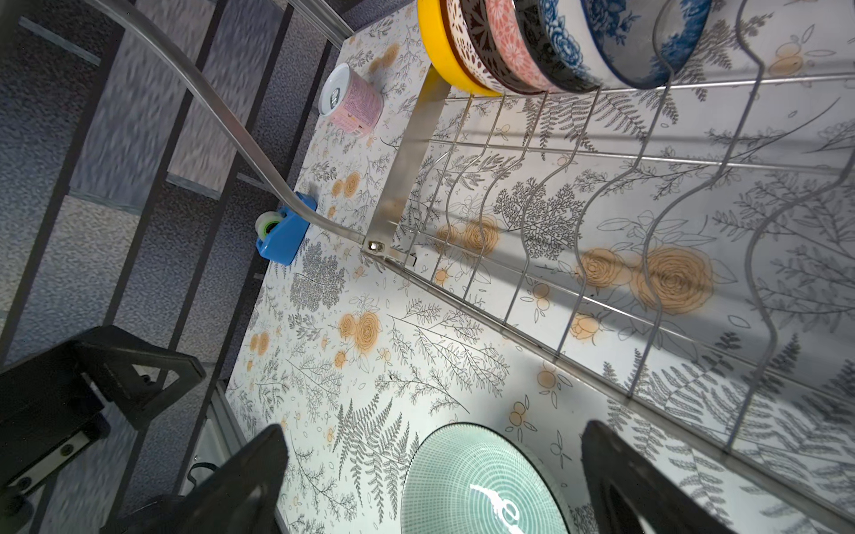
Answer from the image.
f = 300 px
Q: Would the jaws have to travel up or down in the wrist-cam image to be aimed directly at the pink-and-white can located at (352, 101)?
A: Up, in its own frame.
Q: How much should the claw move across and up or down to aim at the yellow bowl located at (432, 25)?
A: 2 mm left and 138 mm up should do it.
Q: How much farther forward along the gripper's axis is the yellow bowl located at (432, 25) than the fingertips?
A: Estimated 200 mm.
Q: How far is the pink-and-white can located at (352, 101) in front of your fingers, counting only the gripper's forward direction?
A: Roughly 408 mm ahead of the tips.
Q: In this camera frame, is the blue-and-white floral bowl located at (607, 28) above or below where the gripper is pointing, i.e. should it move up or down?
A: Up, in its own frame.
Q: How far left or right should I steer the arm to line up with the blue-and-white floral bowl located at (607, 28)?
A: 116 mm right, more or less.
